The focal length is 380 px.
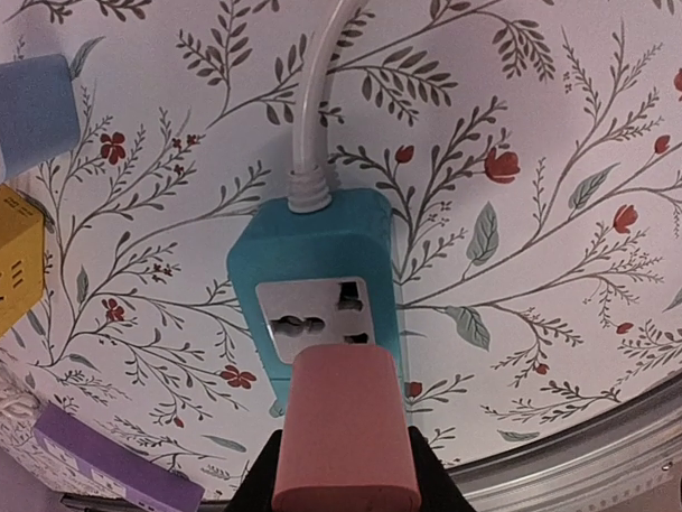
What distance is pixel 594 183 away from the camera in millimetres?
112

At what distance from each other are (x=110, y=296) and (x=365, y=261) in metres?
0.140

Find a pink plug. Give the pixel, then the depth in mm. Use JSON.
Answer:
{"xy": [345, 441], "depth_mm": 67}

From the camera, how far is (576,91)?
0.098 metres

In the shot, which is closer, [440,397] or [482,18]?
[482,18]

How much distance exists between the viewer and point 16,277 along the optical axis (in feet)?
0.459

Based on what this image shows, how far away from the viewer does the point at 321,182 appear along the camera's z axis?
0.371 feet

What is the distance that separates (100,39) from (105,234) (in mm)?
84

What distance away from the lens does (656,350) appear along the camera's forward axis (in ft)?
0.472

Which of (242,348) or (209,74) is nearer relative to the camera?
(209,74)

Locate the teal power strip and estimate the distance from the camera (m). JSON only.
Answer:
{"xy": [314, 290], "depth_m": 0.111}

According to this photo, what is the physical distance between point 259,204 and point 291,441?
0.285 feet

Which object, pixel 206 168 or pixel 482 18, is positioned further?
pixel 206 168

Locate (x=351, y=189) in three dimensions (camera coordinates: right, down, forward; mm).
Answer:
(3, -22, 124)

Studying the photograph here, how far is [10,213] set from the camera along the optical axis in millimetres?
135

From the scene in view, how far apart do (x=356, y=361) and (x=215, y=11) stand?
11.2 centimetres

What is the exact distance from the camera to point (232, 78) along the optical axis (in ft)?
0.366

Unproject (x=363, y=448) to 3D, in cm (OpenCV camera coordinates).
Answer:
(0.4, 3.6, 6.5)

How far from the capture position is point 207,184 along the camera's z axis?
0.432 ft
